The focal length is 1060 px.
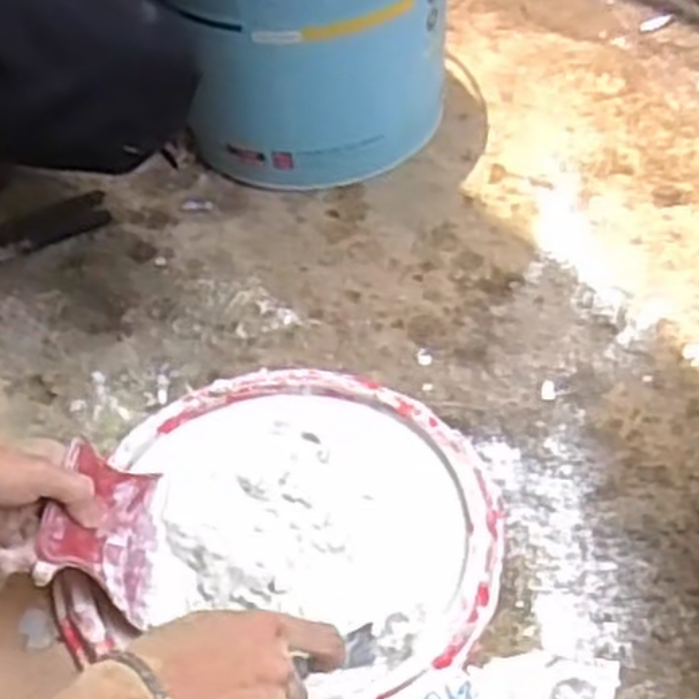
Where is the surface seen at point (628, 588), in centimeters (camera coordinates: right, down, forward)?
(19.2, 16.4, 72.3)

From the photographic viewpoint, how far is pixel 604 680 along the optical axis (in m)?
0.652

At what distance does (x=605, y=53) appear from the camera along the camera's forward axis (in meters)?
1.175

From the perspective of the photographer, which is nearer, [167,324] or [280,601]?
[280,601]

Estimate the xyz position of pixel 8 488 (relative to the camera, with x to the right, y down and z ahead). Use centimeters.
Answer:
(-21.5, 8.8, 66.5)

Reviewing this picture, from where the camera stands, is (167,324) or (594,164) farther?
(594,164)

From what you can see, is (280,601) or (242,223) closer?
(280,601)

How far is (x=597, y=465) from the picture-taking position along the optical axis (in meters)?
0.799

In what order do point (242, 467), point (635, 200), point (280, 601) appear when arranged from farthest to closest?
point (635, 200), point (242, 467), point (280, 601)

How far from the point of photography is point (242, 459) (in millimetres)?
797

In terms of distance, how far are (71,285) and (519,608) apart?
19.92 inches

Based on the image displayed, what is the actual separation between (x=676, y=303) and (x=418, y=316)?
219 mm

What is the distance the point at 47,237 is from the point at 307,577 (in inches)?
19.03

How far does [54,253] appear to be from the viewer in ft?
3.288

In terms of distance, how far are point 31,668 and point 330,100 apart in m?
0.558

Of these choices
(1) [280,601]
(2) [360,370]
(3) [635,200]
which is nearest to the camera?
(1) [280,601]

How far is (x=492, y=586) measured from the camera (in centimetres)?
71.8

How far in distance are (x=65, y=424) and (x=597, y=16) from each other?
772 mm

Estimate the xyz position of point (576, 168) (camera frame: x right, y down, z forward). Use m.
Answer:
(0.217, -0.172, 1.037)

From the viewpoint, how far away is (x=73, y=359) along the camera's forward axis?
2.991ft

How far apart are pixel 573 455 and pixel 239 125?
1.468ft

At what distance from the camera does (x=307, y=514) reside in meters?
0.762

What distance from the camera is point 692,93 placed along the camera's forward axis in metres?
1.111
